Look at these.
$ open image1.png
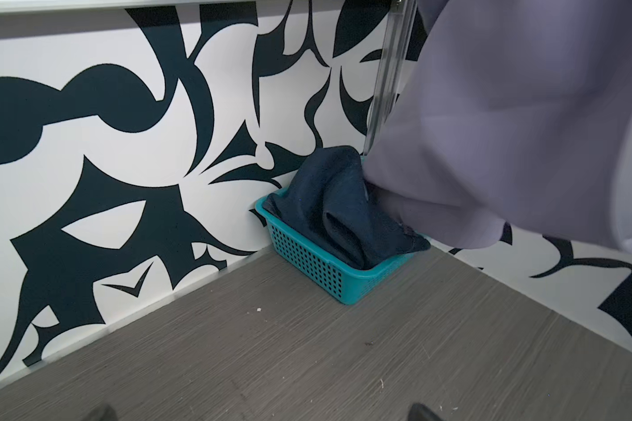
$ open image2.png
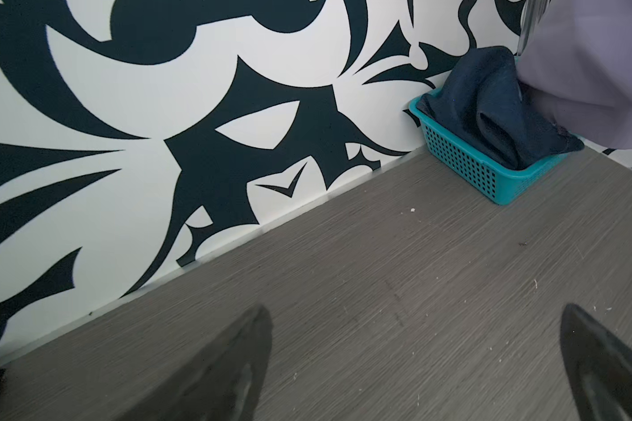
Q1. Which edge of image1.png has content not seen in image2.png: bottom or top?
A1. top

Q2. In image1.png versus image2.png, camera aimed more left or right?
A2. right

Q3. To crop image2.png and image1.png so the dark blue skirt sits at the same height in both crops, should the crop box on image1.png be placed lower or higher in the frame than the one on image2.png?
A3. lower

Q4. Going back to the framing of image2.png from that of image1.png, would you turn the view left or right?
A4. left

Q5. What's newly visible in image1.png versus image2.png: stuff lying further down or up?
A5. up

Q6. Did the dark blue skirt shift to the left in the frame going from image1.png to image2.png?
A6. no

